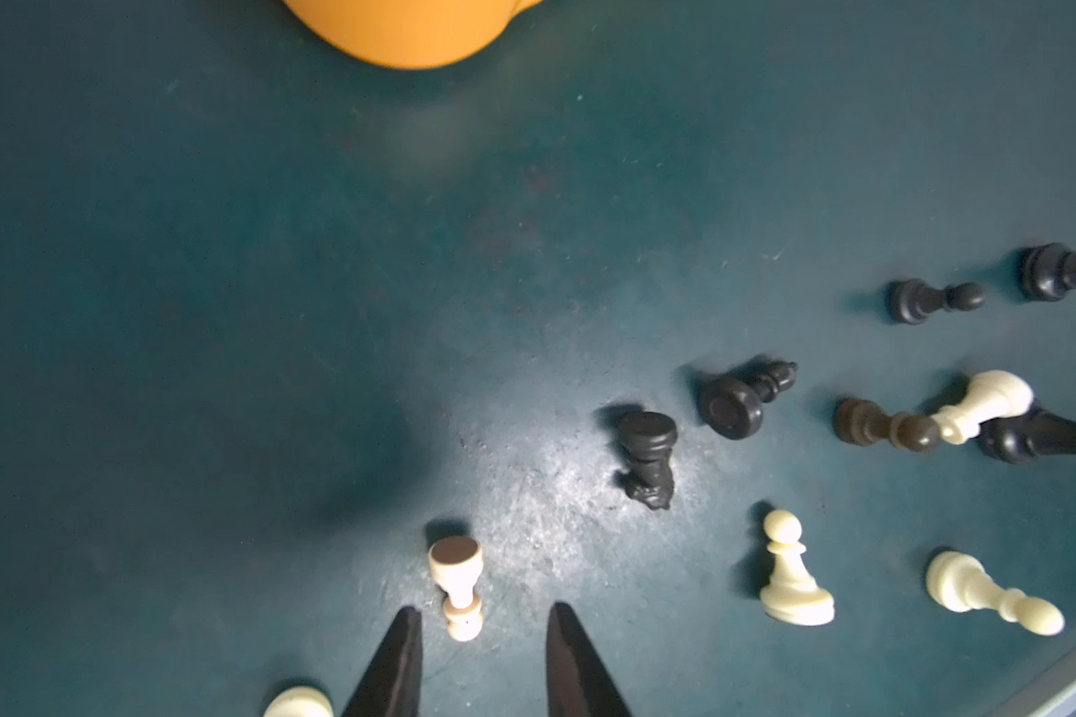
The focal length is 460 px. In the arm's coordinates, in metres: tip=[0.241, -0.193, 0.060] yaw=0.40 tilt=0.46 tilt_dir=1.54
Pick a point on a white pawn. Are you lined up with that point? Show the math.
White pawn: pixel (801, 604)
Going straight down, the gripper lands at: (456, 562)
Offset right in the picture ≈ 0.113 m
Offset up in the picture ≈ -0.022 m
Picture right, in the arm's axes = (cos(yaw), sin(yaw)) = (cos(0.40), sin(0.40)) = (0.921, 0.389)
Picture up, in the arm's axes = (-sin(yaw), cos(yaw)) = (-0.389, 0.921)
Move = offset right × picture right + offset up × picture up = 0.113 × (0.921, 0.389) + (-0.022) × (-0.389, 0.921) = (0.113, 0.024) m
Goal = tip + move = (0.241, -0.193) + (0.113, 0.024) = (0.354, -0.169) m
Distance to move = √(0.113² + 0.024²) = 0.116 m
Lined up (within 0.02 m)? 0.116 ≥ 0.02, so no
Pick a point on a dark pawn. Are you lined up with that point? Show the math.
Dark pawn: pixel (866, 424)
Going straight down, the gripper lands at: (456, 562)
Offset right in the picture ≈ 0.143 m
Offset up in the picture ≈ 0.032 m
Picture right, in the arm's axes = (cos(yaw), sin(yaw)) = (cos(0.40), sin(0.40)) = (0.921, 0.389)
Picture up, in the arm's axes = (-sin(yaw), cos(yaw)) = (-0.389, 0.921)
Move = offset right × picture right + offset up × picture up = 0.143 × (0.921, 0.389) + 0.032 × (-0.389, 0.921) = (0.119, 0.085) m
Goal = tip + move = (0.241, -0.193) + (0.119, 0.085) = (0.360, -0.108) m
Distance to move = √(0.119² + 0.085²) = 0.146 m
Lined up (within 0.02 m)? 0.146 ≥ 0.02, so no
